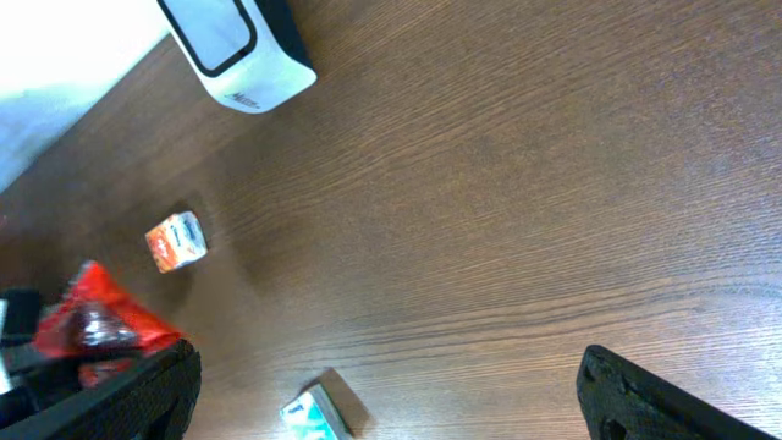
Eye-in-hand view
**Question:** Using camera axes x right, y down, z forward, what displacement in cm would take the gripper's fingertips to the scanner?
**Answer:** (-12.2, -17.5, 23.0)

